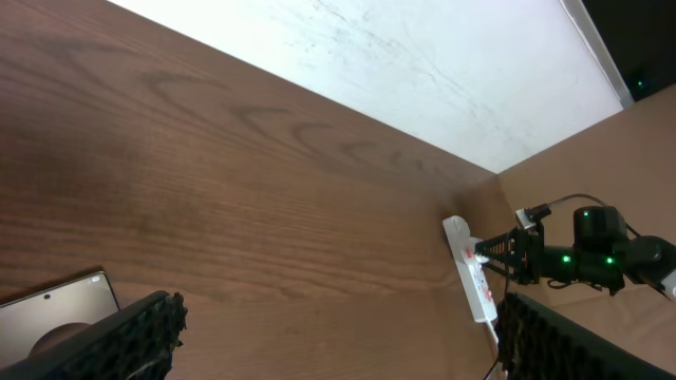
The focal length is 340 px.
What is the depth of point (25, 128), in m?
0.29
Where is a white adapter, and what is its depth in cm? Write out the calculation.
Location: (461, 241)
Edge pixels: (456, 216), (490, 320)
Size in pixels = sqrt((490 - 456)^2 + (320 - 216)^2) = 109 px
Real size: about 20.4 cm
Distance = focal length * real size / size in pixels = 340 * 20.4 / 109 = 63.6 cm
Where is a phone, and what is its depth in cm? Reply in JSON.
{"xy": [45, 317], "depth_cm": 24.1}
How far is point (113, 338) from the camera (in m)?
0.07
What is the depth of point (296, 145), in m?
0.52
